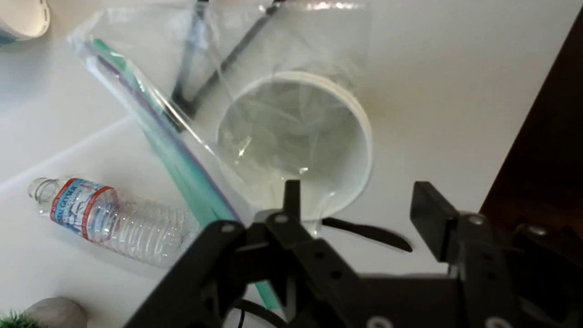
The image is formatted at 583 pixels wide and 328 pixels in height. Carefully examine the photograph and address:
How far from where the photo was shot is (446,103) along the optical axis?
10.88 inches

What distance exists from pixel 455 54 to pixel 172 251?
1.093 feet

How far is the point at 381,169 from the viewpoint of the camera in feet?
1.036

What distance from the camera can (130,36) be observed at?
0.981 ft

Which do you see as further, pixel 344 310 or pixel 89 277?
pixel 89 277

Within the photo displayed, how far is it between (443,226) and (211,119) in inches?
9.61

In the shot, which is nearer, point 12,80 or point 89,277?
point 12,80

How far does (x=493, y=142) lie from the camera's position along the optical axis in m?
0.284

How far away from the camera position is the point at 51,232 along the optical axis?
435 mm

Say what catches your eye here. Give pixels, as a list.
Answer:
- coffee cup (314, 146)
- water bottle (141, 232)

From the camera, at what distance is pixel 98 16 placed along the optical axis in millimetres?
293

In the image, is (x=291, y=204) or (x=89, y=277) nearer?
(x=291, y=204)

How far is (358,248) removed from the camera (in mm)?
365

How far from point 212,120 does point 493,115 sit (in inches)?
9.72

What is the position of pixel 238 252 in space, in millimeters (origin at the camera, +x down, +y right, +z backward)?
(29, -18, -111)

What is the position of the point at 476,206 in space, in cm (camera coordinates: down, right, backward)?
(3.8, 17.2, -31.4)

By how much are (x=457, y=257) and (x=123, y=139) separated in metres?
0.342

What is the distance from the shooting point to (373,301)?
2.98 inches
